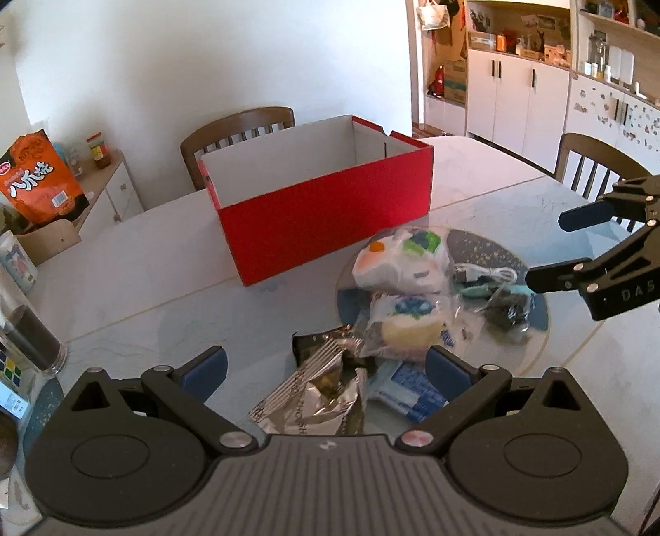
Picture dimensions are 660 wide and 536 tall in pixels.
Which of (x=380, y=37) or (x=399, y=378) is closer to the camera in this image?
(x=399, y=378)

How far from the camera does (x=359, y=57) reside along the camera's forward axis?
1.045 m

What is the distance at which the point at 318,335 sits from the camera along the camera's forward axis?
10.43 inches

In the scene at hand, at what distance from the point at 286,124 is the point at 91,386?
3.878 ft

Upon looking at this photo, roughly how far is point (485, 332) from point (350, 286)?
0.154m

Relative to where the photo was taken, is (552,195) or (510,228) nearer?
(510,228)

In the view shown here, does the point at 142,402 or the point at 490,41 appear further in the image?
the point at 490,41

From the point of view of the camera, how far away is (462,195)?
0.463 meters

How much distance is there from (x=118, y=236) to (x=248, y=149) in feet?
1.025

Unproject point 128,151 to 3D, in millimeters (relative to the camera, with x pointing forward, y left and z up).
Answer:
(942, 760, 475)

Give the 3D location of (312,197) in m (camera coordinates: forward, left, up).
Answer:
(0.320, 0.015, 0.082)

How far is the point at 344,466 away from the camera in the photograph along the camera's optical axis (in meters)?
0.052

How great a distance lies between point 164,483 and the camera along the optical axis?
4.3cm

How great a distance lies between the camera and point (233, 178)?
1.531 feet

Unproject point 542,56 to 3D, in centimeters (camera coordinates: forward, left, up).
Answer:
(137.1, -154.9, 157.4)

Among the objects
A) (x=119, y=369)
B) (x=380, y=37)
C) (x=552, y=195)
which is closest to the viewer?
(x=119, y=369)

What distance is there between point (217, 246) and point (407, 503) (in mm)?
431

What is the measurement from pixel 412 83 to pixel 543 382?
3.305 m

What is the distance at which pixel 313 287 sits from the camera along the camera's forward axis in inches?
13.61

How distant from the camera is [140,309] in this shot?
34.9cm

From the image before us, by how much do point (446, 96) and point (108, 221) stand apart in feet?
9.256

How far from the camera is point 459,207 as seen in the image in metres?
0.439

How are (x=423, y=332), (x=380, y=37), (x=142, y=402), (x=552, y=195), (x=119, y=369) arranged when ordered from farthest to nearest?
(x=380, y=37)
(x=552, y=195)
(x=119, y=369)
(x=423, y=332)
(x=142, y=402)
